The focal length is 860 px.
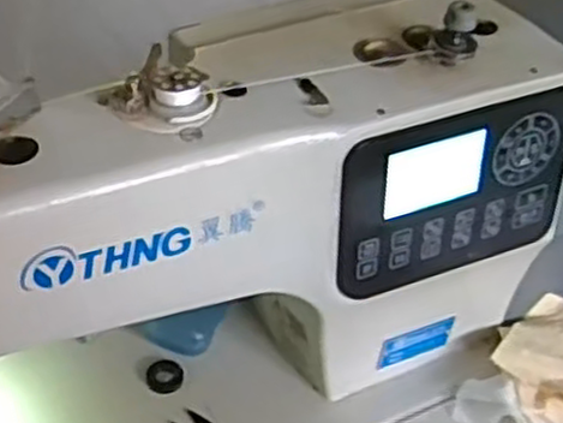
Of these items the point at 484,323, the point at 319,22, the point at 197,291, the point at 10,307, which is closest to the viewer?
the point at 10,307

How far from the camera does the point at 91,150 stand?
15.59 inches

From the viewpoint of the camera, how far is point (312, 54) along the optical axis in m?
0.473

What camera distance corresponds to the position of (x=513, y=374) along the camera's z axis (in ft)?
1.911

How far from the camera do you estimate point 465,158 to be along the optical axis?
0.473 meters

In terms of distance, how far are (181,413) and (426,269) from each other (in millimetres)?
186

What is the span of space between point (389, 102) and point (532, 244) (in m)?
0.177

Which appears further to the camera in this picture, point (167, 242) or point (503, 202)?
point (503, 202)

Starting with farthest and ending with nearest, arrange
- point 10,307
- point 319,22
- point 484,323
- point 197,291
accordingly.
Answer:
point 484,323 > point 319,22 > point 197,291 > point 10,307

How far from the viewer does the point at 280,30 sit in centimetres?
48.8

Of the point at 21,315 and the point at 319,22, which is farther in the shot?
the point at 319,22

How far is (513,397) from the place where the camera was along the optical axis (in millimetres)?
570

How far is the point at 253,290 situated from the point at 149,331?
15.1cm

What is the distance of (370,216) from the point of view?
462mm

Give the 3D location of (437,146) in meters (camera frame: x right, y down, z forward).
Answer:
(0.081, -0.034, 0.457)

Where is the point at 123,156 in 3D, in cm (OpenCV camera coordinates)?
(-7.5, -2.6, 39.7)

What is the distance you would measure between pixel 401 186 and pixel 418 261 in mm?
58

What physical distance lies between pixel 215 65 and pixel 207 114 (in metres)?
0.049

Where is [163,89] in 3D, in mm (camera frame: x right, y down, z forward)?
(-57, -59, 412)

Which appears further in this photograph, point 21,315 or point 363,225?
point 363,225

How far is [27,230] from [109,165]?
0.160 ft

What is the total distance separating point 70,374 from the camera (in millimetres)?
573

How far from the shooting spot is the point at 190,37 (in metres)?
0.494
